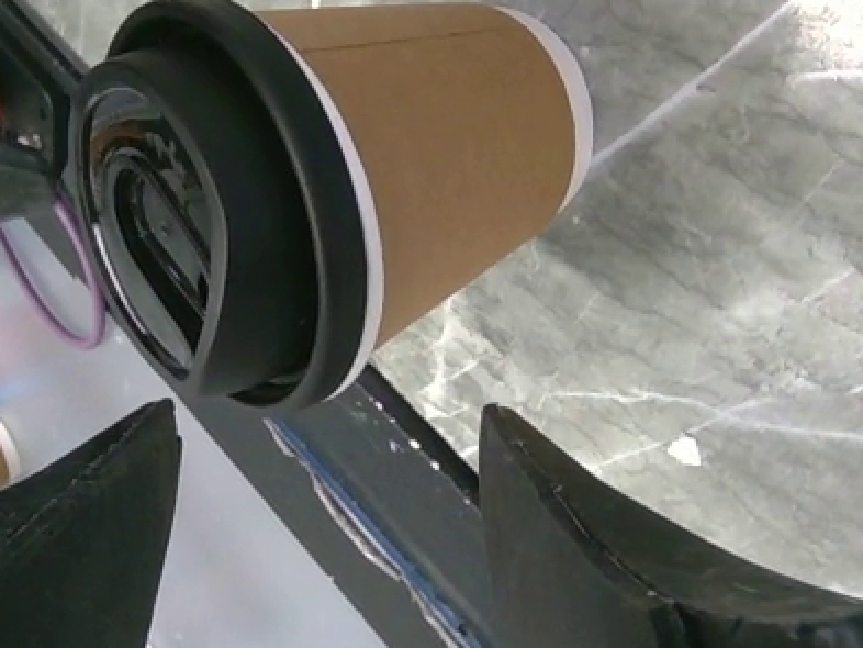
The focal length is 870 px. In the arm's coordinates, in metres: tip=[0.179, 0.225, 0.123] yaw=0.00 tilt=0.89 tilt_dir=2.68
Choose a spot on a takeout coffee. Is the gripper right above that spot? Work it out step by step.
Takeout coffee: pixel (301, 179)
Spot straight below the gripper: (672, 242)
Offset right in the picture ≈ -0.017 m
Offset up in the picture ≈ 0.038 m
Picture right, in the arm's axes = (cos(yaw), sin(yaw)) = (cos(0.00), sin(0.00)) = (1.000, 0.000)
Picture up, in the arm's axes = (-sin(yaw), cos(yaw)) = (0.000, 1.000)
Move = offset right · picture right + offset up · picture up = -0.017 · (1.000, 0.000) + 0.038 · (0.000, 1.000) = (-0.017, 0.038) m
New position = tip + move = (0.179, 0.225) + (-0.017, 0.038) = (0.162, 0.263) m
Length of the move = √((-0.017)² + 0.038²) = 0.042 m
Lined up (within 0.02 m)? 0.042 ≥ 0.02, so no
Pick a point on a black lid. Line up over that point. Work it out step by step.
Black lid: pixel (222, 214)
Spot straight below the gripper: (672, 242)
Offset right in the picture ≈ -0.022 m
Offset up in the picture ≈ 0.033 m
Picture right, in the arm's axes = (cos(yaw), sin(yaw)) = (cos(0.00), sin(0.00)) = (1.000, 0.000)
Picture up, in the arm's axes = (-sin(yaw), cos(yaw)) = (0.000, 1.000)
Move = offset right · picture right + offset up · picture up = -0.022 · (1.000, 0.000) + 0.033 · (0.000, 1.000) = (-0.022, 0.033) m
New position = tip + move = (0.179, 0.225) + (-0.022, 0.033) = (0.157, 0.258) m
Length of the move = √((-0.022)² + 0.033²) = 0.040 m
Already lined up (within 0.02 m)? 0.040 ≥ 0.02, so no
